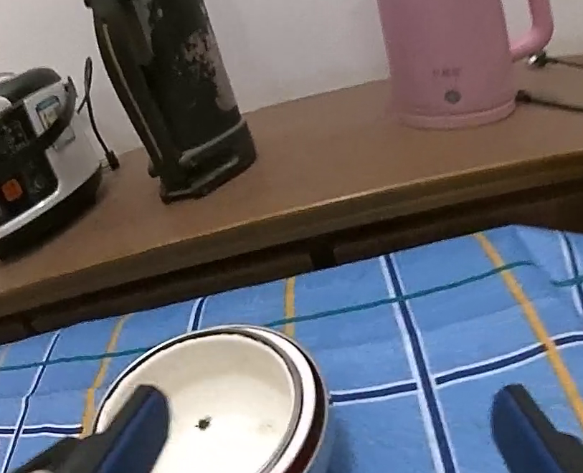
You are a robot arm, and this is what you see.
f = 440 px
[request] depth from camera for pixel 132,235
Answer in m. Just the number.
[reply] 0.418
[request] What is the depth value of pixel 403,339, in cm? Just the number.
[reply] 26.9
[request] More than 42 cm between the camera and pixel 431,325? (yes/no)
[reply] No.
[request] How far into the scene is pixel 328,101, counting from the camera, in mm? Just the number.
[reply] 634
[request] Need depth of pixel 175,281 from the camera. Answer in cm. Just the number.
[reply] 40.0
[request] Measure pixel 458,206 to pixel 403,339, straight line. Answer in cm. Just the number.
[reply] 14.6
